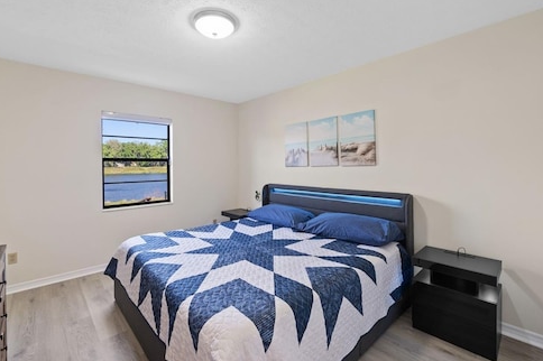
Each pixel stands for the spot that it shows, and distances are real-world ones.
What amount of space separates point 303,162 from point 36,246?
3.27 m

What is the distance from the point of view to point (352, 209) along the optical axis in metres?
3.07

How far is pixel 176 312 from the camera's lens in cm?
148

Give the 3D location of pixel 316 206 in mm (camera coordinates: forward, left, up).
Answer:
(3390, -547, -315)

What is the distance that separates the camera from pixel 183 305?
4.82 ft

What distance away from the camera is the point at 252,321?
131cm

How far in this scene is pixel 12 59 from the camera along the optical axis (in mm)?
2624

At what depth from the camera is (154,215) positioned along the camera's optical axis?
3.80 meters

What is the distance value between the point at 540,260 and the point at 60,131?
4640 mm

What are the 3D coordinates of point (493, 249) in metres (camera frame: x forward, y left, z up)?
(2.32, -1.78, -0.55)

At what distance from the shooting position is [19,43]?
7.43 ft

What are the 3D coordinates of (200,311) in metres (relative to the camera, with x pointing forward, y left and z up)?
(1.39, 0.37, -0.66)

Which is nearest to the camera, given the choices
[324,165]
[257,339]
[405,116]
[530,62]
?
[257,339]

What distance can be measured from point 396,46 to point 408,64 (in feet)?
0.77

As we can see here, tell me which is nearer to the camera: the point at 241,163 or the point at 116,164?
the point at 116,164

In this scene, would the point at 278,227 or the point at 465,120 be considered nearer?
the point at 465,120

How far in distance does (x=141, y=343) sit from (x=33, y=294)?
5.52 ft

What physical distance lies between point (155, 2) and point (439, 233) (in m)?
3.00

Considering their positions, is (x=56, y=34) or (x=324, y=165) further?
(x=324, y=165)

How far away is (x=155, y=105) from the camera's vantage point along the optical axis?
370 cm

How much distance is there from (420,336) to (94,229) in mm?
3572

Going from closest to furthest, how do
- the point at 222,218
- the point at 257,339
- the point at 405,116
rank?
the point at 257,339 → the point at 405,116 → the point at 222,218

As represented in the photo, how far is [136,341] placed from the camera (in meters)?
2.07
